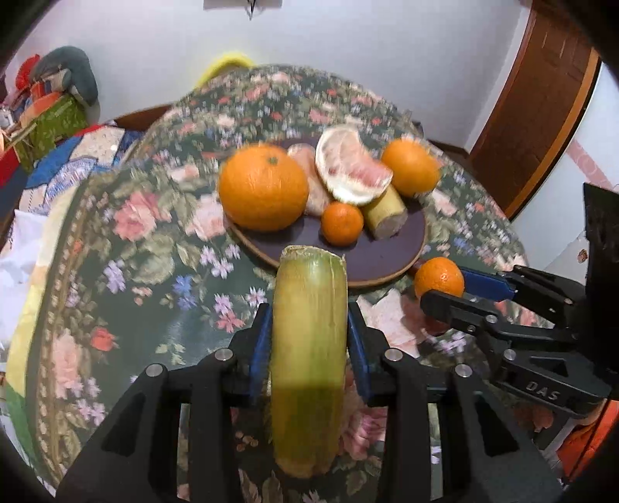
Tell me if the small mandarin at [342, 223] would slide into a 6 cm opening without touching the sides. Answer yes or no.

Yes

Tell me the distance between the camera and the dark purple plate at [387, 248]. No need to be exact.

20 cm

